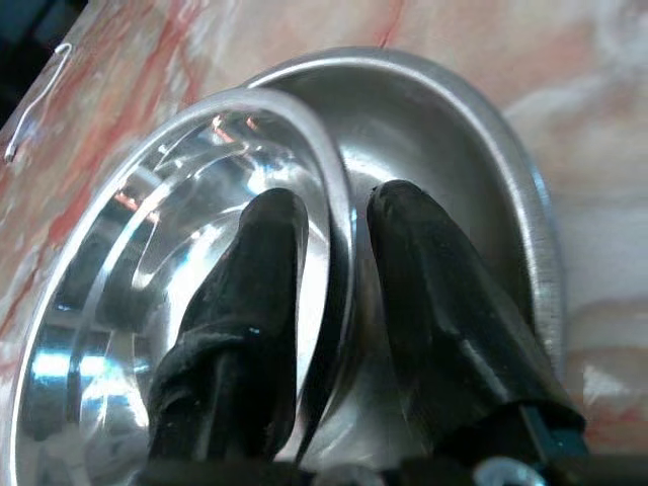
I need the actual distance from the spot at (626, 428) to the spot at (66, 59), not the on-screen one. [cm] Roughly is fine.
=> 80
I want to know how far the spot at (626, 428) is from the camera. [cm] Roughly is fine.
=> 8
For the log: distance between the spot at (241, 43) and the spot at (454, 77), in cm? Roughly is fine.
=> 20
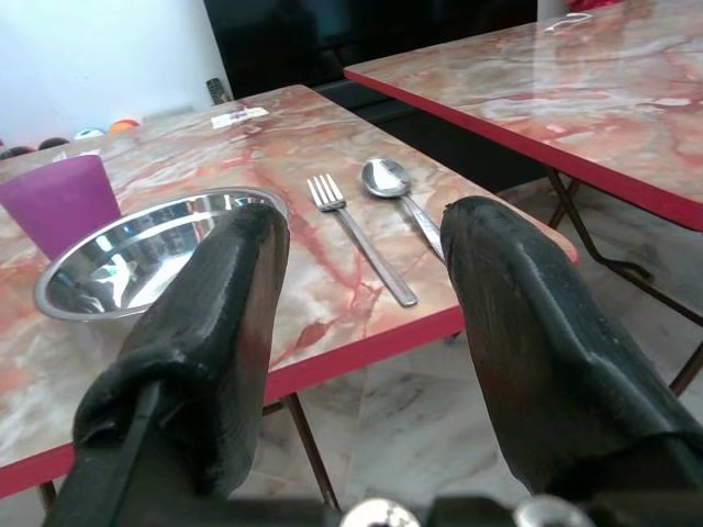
I need the actual distance from the spot at (357, 193) to the spot at (668, 53), not the on-screen one. [cm] Roughly is fine.
=> 52
I want to know how far the spot at (263, 147) is from the camera. [cm] Roughly is fine.
=> 60
For the log: distance between the spot at (19, 486) and the spot at (263, 147), in cm? Roughly is fine.
=> 46
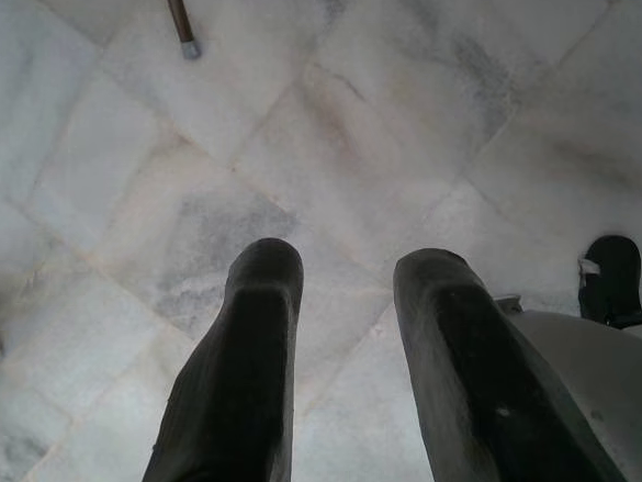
I need the actual distance from the spot at (232, 4) to the spot at (8, 445), not the on-screen one. [cm] Roughly is fine.
=> 76
I want to know how far the spot at (631, 35) is from the camera. [cm] Roughly is fine.
=> 59
For the log: distance between the spot at (631, 212) and the spot at (88, 3), in cm? Roughly is fine.
=> 83
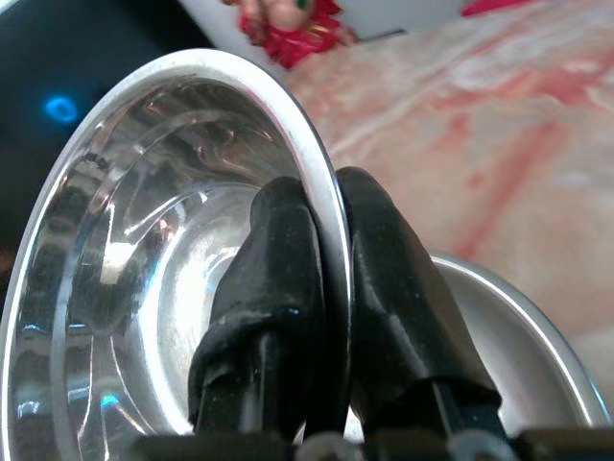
I need the actual distance from the spot at (403, 188) to the spot at (511, 338), not the on-screen one. [cm] Roughly is fine.
=> 16
I want to know how far the spot at (512, 16) is from the camera. [cm] Roughly is fine.
=> 39
For the log: distance between the spot at (551, 405) and the spot at (512, 16), in cm? Roughly is fine.
=> 40
